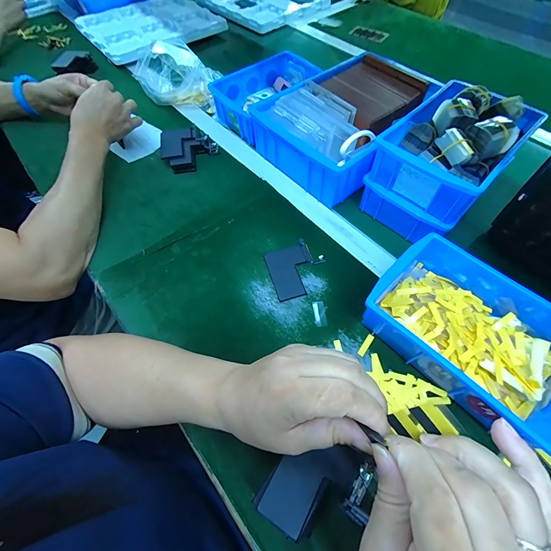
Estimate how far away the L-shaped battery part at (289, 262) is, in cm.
38.2
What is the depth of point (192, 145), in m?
0.476
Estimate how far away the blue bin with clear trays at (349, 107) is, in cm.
48.1
